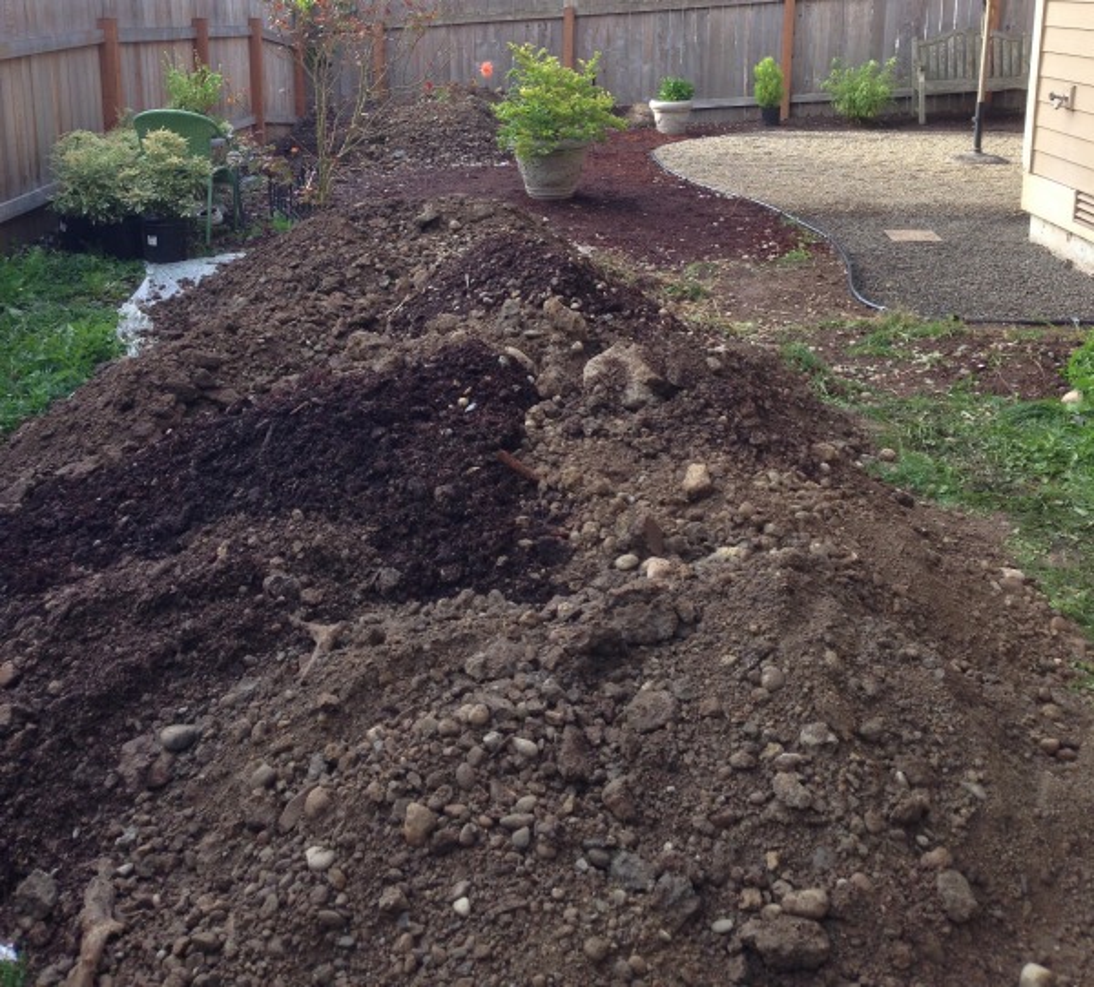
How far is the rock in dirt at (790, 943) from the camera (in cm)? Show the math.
Opposite edges: (740, 942), (830, 942)
Actual span ≈ 17.1 cm
Apparent span = 830 - 740 = 90 px
Focal length ≈ 1360 px
Depth = focal length · actual span / apparent span = 1360 · 17.1 / 90 = 258.4 cm
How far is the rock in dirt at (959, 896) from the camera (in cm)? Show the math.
Opposite edges: (945, 869), (966, 922)
Actual span ≈ 11.4 cm
Apparent span = √((966 - 945)² + (922 - 869)²) = 57 px
Depth = focal length · actual span / apparent span = 1360 · 11.4 / 57 = 272.0 cm
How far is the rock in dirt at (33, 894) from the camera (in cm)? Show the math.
Opposite edges: (36, 869), (36, 920)
Actual span ≈ 11.4 cm
Apparent span = 920 - 869 = 51 px
Depth = focal length · actual span / apparent span = 1360 · 11.4 / 51 = 304.0 cm
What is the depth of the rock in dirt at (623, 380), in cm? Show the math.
Opposite edges: (582, 380), (664, 380)
Actual span ≈ 29.1 cm
Apparent span = 664 - 582 = 82 px
Depth = focal length · actual span / apparent span = 1360 · 29.1 / 82 = 482.6 cm
